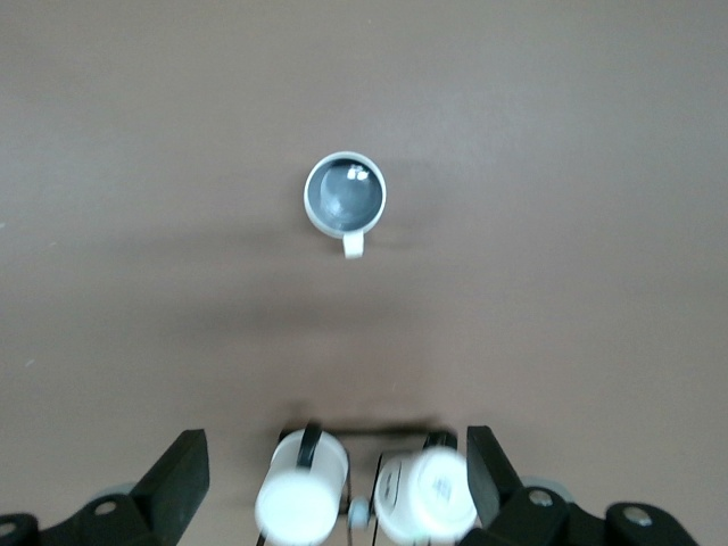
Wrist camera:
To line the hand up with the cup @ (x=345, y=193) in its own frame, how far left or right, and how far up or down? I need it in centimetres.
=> 1.2 to the left / 11.3 up
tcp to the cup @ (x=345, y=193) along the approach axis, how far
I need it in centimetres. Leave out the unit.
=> 38.1
